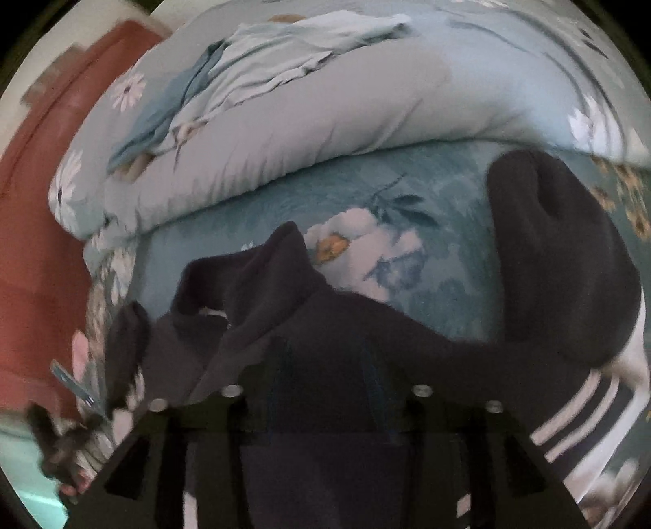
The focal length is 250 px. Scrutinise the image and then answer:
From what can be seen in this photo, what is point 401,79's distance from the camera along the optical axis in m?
0.15

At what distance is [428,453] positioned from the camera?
5.0 cm

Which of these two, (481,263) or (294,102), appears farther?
(294,102)

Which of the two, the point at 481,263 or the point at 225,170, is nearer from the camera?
the point at 481,263

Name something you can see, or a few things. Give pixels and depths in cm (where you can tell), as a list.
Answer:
- teal floral bedspread (407, 252): 16.9 cm
- light blue garment (261, 61)
- rolled pale blue duvet (309, 122): 18.9 cm
- red-brown wooden cabinet (37, 228)

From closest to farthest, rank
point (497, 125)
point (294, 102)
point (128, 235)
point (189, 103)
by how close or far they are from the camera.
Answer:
point (497, 125) < point (294, 102) < point (189, 103) < point (128, 235)

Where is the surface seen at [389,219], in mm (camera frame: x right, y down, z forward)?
(47, -46, 180)

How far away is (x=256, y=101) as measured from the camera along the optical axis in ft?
0.79

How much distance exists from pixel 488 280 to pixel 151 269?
1.429ft

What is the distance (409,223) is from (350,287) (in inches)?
2.52

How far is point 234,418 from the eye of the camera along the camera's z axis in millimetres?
66

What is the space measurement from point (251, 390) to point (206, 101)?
41.0 cm

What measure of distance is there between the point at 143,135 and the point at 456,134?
45.0 cm

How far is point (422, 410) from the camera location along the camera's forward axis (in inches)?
2.64

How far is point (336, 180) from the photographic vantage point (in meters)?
0.21

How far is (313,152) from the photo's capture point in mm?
204

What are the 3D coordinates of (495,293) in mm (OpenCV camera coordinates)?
(108, 8, 134)

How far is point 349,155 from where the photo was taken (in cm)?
20.9
